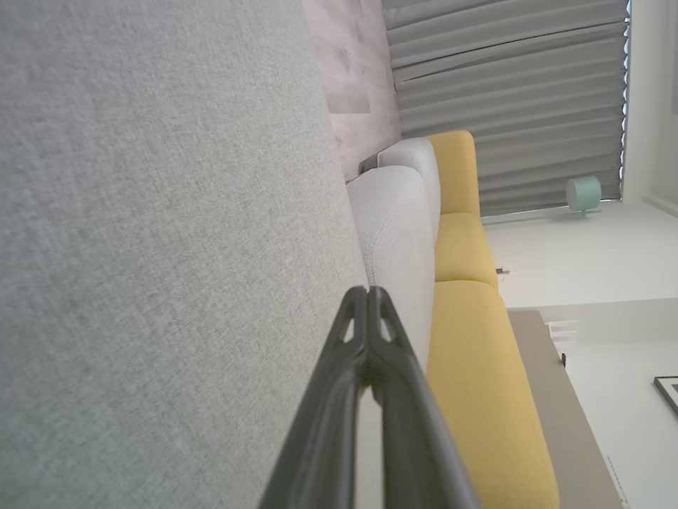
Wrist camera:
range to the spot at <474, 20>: 2988 millimeters
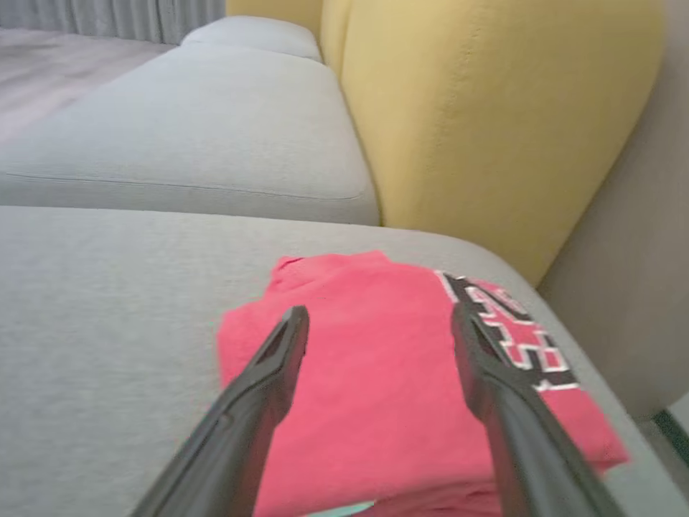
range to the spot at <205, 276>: 283 millimeters
